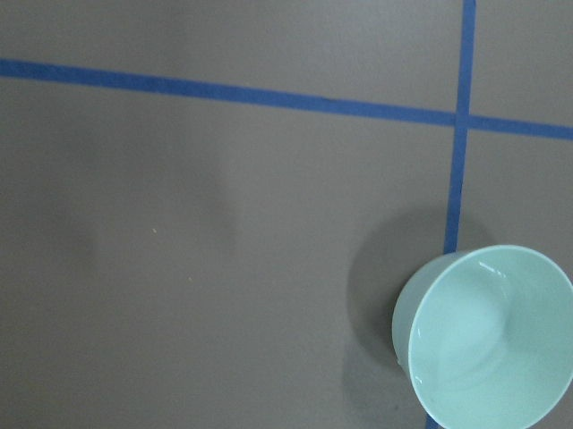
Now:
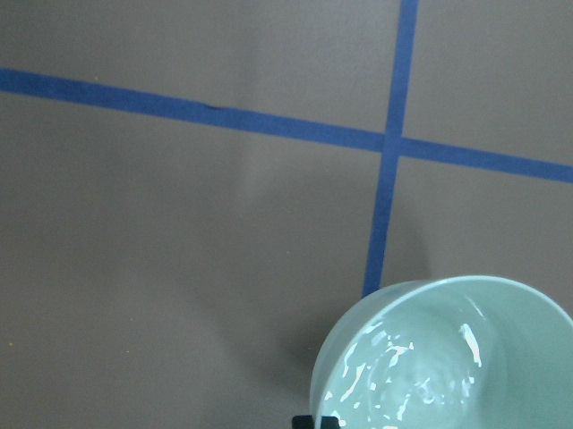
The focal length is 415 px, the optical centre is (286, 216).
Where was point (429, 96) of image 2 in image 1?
[488, 82]
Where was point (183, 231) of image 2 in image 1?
[311, 194]
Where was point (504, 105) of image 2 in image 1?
[547, 85]
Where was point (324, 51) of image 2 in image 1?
[408, 52]
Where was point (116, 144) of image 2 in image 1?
[262, 131]
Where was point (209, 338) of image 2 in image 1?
[333, 276]
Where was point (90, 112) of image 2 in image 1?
[244, 108]
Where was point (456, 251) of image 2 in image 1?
[515, 203]
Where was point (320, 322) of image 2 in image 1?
[414, 262]
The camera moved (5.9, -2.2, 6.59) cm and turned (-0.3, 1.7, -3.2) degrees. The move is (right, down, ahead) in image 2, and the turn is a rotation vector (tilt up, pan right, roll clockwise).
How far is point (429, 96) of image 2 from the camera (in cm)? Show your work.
Same point in image 1: (488, 82)
Lens distortion: small
Without the rotation = (488, 82) rotated by (0.3, -1.7, 3.2) degrees = (480, 93)
Disparity in x = 480 − 429 = 51 px
Pixels from centre = 480 − 286 = 194 px
Depth = (focal length × move right − pixels from centre × move ahead) ÷ disparity = (415 × 5.9 − 194 × 6.59) ÷ 51 = (2448.5 − 1278.46) ÷ 51 = 1170.04 ÷ 51 = 22.9 cm
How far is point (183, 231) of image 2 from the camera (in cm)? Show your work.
Same point in image 1: (311, 194)
Lens distortion: small
Without the rotation = (311, 194) rotated by (0.3, -1.7, 3.2) degrees = (300, 193)
Disparity in x = 300 − 183 = 117 px
Pixels from centre = 300 − 286 = 14 px
Depth = (focal length × move right − pixels from centre × move ahead) ÷ disparity = (415 × 5.9 − 14 × 6.59) ÷ 117 = (2448.5 − 92.26) ÷ 117 = 2356.24 ÷ 117 = 20.1 cm
